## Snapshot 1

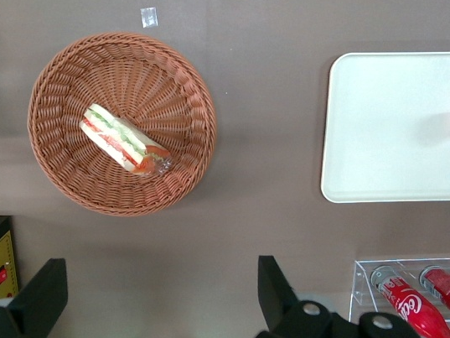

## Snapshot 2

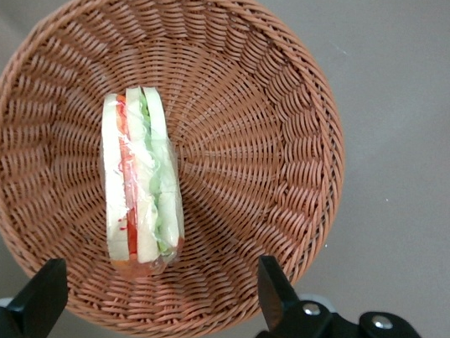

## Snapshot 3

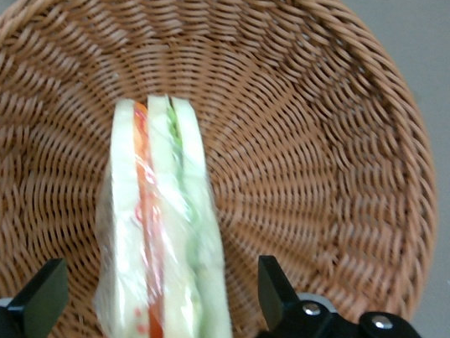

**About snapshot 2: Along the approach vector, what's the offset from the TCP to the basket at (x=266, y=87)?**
5.7 inches or so.

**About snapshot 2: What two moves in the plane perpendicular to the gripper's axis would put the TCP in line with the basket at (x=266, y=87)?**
Adjust 3.4 inches to the right and 3.1 inches up.

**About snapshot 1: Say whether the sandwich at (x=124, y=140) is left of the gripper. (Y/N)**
Y.

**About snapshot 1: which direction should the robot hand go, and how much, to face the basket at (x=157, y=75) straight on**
Approximately 1.1 inches to the left and 3.9 inches up.

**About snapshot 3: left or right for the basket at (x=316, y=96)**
Right, as far as I can tell.

